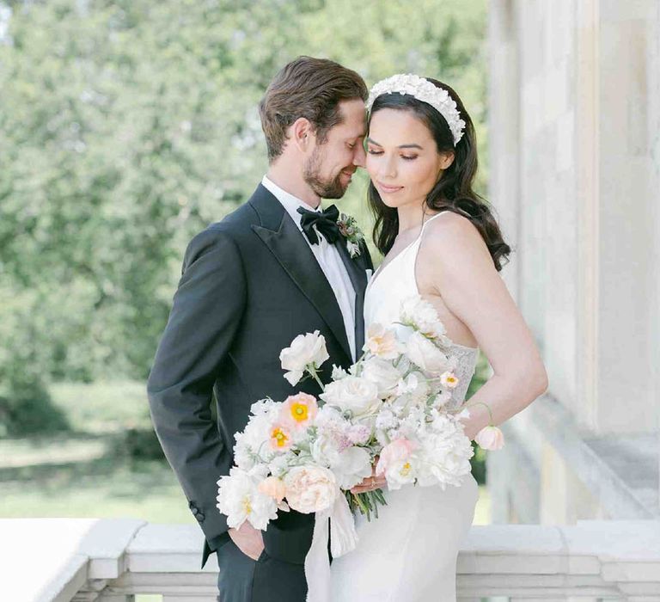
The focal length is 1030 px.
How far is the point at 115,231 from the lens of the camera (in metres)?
16.2

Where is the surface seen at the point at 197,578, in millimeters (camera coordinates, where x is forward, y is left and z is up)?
(2791, 359, -750)

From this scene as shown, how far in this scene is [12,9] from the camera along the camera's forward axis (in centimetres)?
1606

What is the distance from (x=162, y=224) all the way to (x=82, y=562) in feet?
44.8

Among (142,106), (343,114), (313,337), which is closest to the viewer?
(313,337)

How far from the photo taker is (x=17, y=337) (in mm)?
16562

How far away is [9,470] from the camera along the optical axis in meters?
19.0

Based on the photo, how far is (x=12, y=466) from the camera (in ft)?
63.8

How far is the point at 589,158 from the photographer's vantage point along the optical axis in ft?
16.3

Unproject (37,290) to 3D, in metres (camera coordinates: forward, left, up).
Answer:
(16.66, 4.72, 0.17)

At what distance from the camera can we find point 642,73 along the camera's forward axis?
475 cm

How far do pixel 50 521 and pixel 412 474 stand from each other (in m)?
1.45

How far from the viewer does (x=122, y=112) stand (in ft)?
49.9

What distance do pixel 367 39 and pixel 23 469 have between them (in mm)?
9992

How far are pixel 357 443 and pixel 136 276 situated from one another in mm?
14866

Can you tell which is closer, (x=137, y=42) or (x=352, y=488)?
(x=352, y=488)

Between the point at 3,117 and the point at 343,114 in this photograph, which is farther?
the point at 3,117

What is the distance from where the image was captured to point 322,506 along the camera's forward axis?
1977mm

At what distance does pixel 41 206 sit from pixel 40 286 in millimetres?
1490

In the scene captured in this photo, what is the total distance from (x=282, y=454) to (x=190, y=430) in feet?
1.29

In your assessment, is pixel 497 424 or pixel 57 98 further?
pixel 57 98

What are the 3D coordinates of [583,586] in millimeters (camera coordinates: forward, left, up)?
(2771, -682, -768)

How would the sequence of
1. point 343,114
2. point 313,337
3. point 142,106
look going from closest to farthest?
point 313,337
point 343,114
point 142,106
